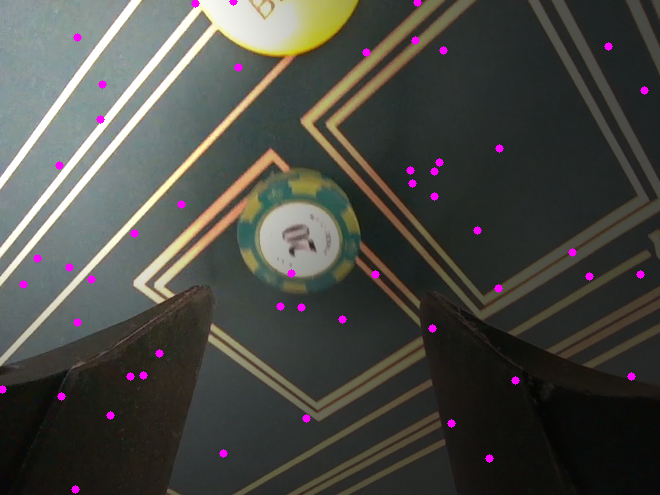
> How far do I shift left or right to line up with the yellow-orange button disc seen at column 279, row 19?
0.009 m left
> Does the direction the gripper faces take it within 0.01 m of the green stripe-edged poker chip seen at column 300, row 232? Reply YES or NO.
NO
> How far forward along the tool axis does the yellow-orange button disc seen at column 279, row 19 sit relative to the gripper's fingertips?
0.040 m
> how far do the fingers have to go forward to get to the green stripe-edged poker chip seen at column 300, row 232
0.005 m
